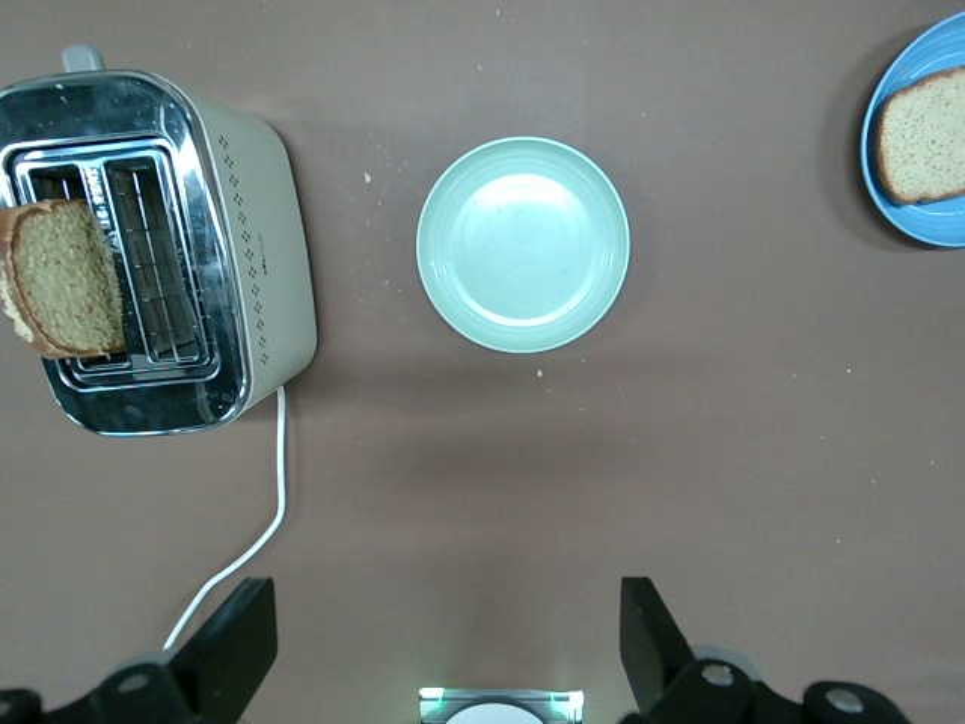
Prompt: If the gripper moves left in the camera's view, relative to the toaster is it heading away from it or toward it?
Response: toward it

Prompt: In a 1x2 grid whose cells are indexed by increasing x, which cell contains the toaster, column 0 or column 1?
Response: column 0

